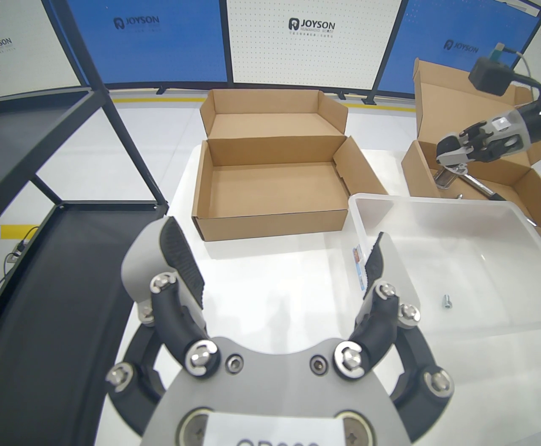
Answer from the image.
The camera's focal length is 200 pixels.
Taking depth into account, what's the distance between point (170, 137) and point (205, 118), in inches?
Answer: 54.3
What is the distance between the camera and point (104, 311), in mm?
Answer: 430
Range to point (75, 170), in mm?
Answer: 1304
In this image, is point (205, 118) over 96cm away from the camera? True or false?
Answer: false
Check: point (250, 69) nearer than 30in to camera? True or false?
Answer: false
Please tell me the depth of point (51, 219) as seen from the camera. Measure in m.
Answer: 0.589
